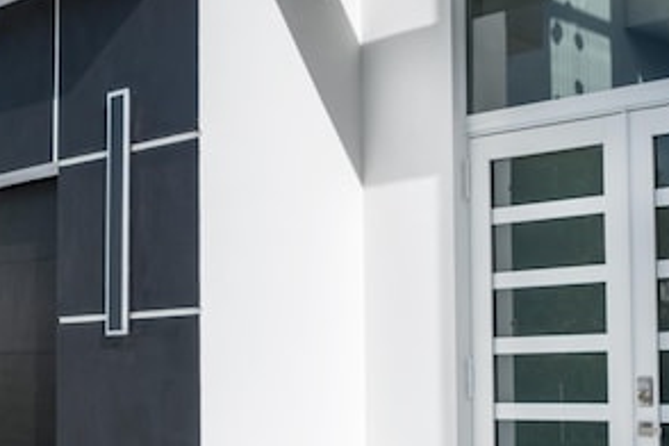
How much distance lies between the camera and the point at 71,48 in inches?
238

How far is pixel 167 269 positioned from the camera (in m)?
5.49

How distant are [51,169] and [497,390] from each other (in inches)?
97.6

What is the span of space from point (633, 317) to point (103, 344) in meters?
2.41

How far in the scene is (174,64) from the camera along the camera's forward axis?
5.54 meters

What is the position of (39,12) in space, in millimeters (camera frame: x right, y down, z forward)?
(-1512, -1080, 6249)

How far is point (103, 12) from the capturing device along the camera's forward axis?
233 inches

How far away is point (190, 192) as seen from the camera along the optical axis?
213 inches

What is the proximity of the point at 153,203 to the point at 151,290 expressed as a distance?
40 centimetres

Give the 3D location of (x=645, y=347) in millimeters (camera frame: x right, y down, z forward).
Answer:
(1329, 537, 5377)

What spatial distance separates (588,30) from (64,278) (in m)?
2.74

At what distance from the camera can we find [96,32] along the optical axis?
5.93 m

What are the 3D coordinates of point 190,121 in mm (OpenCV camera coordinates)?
(-645, -450, 5450)

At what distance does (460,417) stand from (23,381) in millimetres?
2378

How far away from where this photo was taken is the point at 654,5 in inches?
219

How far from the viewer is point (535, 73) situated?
19.4 ft

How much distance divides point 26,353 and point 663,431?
3297 mm

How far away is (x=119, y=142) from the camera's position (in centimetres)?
574
